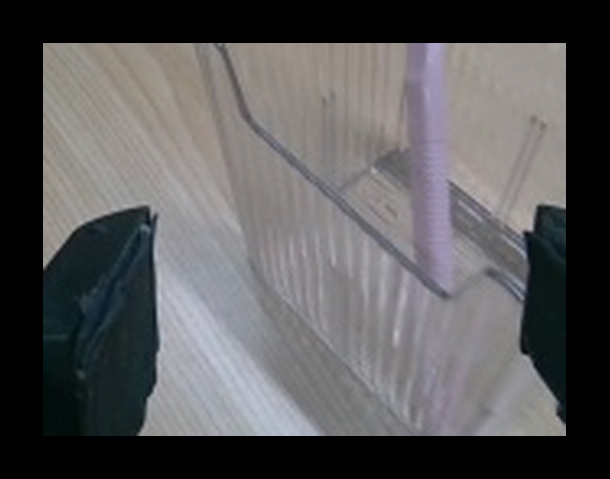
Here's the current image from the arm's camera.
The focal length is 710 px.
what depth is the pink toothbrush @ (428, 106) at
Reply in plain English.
Estimated at 183 mm.
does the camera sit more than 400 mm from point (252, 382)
no
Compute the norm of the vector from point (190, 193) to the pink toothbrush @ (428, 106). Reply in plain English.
That's roughly 112 mm.
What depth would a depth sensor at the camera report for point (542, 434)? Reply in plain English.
Depth: 212 mm.
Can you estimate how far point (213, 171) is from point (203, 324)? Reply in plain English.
They're about 65 mm apart.
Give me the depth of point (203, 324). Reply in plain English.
Approximately 234 mm.
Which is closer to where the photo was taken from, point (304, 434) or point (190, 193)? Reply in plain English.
That would be point (304, 434).
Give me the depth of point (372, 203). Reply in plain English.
Roughly 259 mm.
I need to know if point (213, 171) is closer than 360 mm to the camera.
yes
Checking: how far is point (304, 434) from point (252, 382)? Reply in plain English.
approx 23 mm
